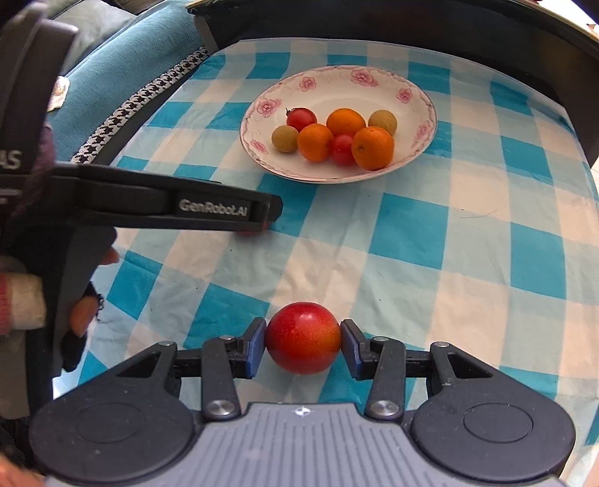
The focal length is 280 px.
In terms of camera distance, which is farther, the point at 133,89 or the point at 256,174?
the point at 133,89

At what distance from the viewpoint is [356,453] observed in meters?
0.044

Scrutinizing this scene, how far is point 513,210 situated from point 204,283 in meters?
0.262

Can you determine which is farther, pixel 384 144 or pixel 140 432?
pixel 384 144

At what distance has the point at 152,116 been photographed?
0.330 m

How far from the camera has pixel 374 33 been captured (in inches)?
10.20

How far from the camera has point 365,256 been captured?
19.7 cm

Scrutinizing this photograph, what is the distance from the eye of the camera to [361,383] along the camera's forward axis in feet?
0.528

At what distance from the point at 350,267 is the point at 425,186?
9.6cm

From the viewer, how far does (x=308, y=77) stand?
0.265 m

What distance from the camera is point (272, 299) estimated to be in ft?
0.649

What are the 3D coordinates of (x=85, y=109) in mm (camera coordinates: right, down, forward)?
(-282, -197, 239)

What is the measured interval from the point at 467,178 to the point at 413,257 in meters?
0.094

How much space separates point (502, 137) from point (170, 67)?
47.2cm

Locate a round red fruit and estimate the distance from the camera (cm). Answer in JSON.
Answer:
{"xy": [303, 336], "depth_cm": 12.0}

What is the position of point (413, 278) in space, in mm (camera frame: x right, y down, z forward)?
(77, 12, 182)

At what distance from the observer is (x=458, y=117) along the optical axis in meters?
0.235
